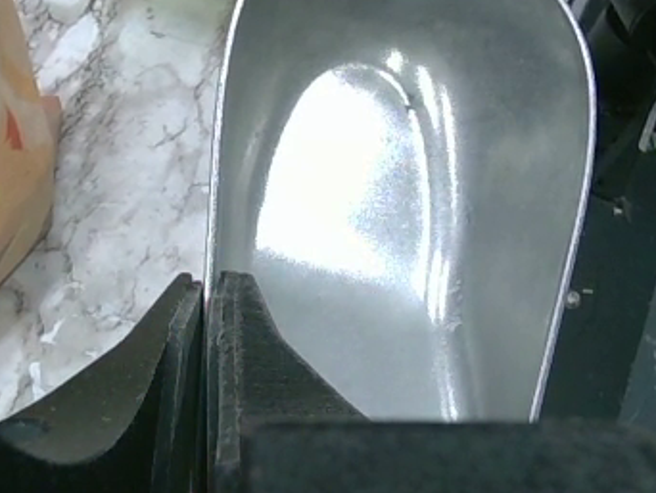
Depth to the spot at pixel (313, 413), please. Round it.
about 8 centimetres
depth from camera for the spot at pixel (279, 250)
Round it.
about 18 centimetres
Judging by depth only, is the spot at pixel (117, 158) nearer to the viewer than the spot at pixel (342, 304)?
no
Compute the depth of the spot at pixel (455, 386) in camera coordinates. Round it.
about 17 centimetres
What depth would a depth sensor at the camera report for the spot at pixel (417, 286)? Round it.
about 18 centimetres
